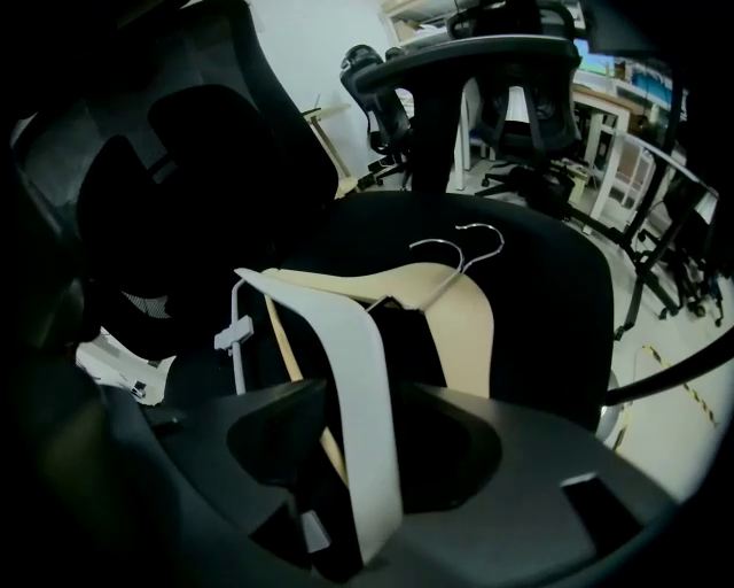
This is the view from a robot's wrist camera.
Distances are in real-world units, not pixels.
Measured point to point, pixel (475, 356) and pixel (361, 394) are 7.2 centimetres apart.
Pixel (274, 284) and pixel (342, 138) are 161.7 centimetres apart.
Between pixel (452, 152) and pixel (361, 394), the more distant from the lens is pixel (452, 152).
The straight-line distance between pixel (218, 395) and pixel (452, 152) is 43.6 centimetres.
